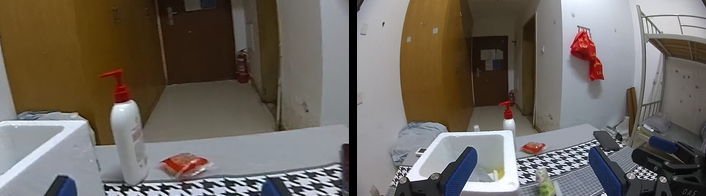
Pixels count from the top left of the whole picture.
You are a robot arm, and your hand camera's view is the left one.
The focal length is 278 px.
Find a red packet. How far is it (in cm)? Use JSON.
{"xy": [184, 164], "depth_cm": 47.8}
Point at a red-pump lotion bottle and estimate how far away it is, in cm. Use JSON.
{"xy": [128, 141], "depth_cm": 45.2}
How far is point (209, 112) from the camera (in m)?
2.89
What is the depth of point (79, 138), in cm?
32.8
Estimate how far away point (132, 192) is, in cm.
46.0
